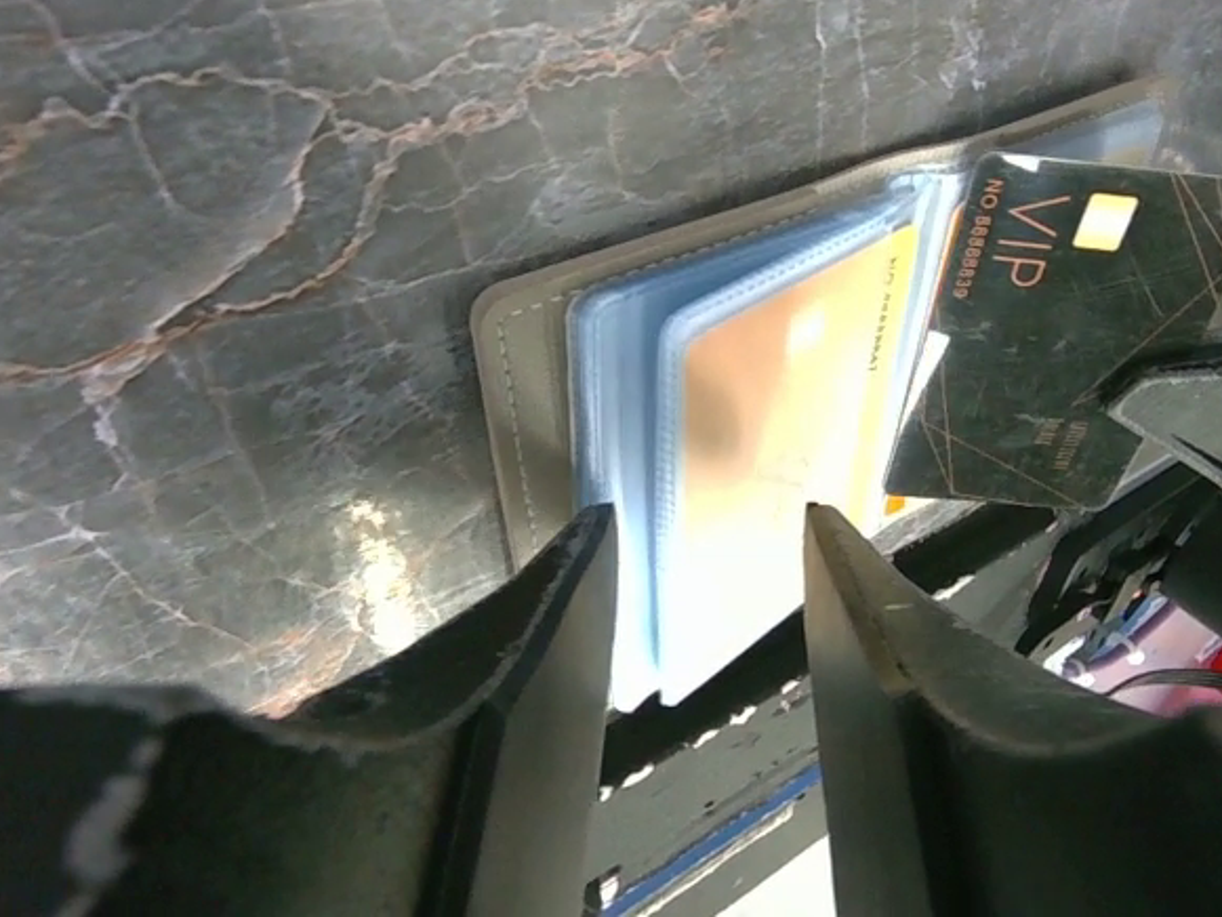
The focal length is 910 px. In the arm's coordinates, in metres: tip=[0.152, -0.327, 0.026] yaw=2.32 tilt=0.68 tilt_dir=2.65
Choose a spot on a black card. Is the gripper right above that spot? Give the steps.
Black card: at (1094, 249)
Where the gripper would land: (682, 502)
Gap right in the image ≈ 0.085 m
Gap up in the image ≈ 0.026 m
Image right, in the arm's axes = (cos(yaw), sin(yaw)) = (cos(2.32), sin(2.32)) = (-0.681, 0.732)
Image up, in the arm's axes = (-sin(yaw), cos(yaw)) = (-0.732, -0.681)
Move = gap right * image right + gap up * image up = 0.085 * (-0.681, 0.732) + 0.026 * (-0.732, -0.681) = (-0.077, 0.045) m
Goal = tip + move = (0.152, -0.327) + (-0.077, 0.045) = (0.075, -0.282) m
Distance to move = sqrt((-0.077)^2 + 0.045^2) = 0.089 m
Lined up (within 0.02 m)? 0.089 >= 0.02, so no
